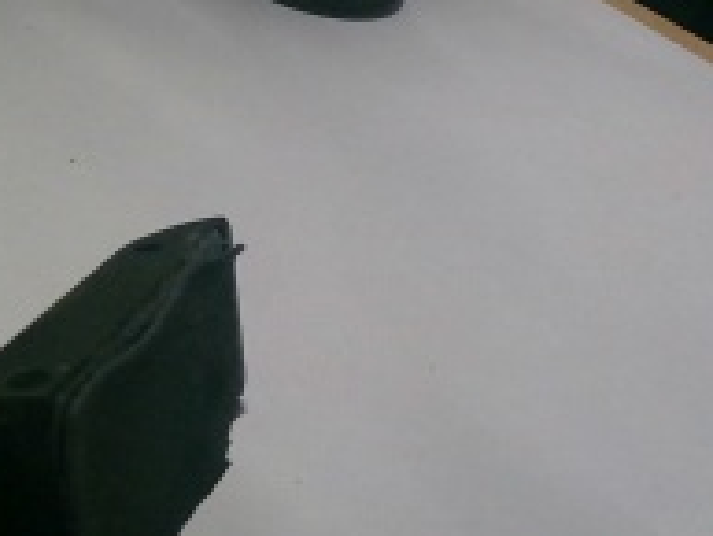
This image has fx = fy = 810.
What's the z-distance of point <685, 489> from the camera?
19.2 cm
Estimate the distance from the camera to point <160, 389>.
7.8 cm
Tell me how far into the scene point <94, 253> sits, measured from the camera.
20.9 cm
What's the z-distance of point <386, 90> from the camera?
30.8 cm
Say whether point <448, 101> is located less than 13 cm from the camera that shot this. Answer yes or no.
no
